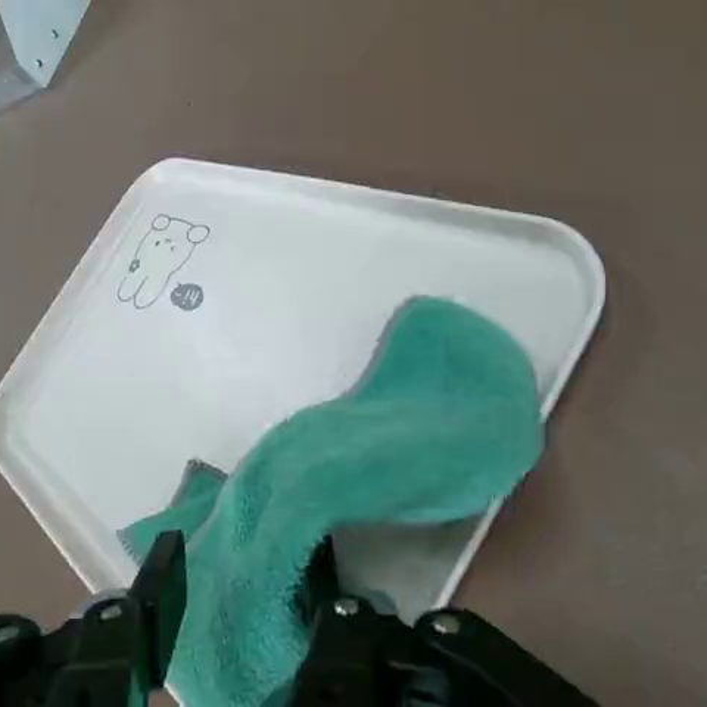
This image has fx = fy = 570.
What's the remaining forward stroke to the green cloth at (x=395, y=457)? Around 0.7cm to go.
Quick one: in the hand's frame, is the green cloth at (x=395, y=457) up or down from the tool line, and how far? You'd move 2.6cm up.
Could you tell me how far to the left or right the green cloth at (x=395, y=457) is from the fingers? I'd say 4.2cm to the right.
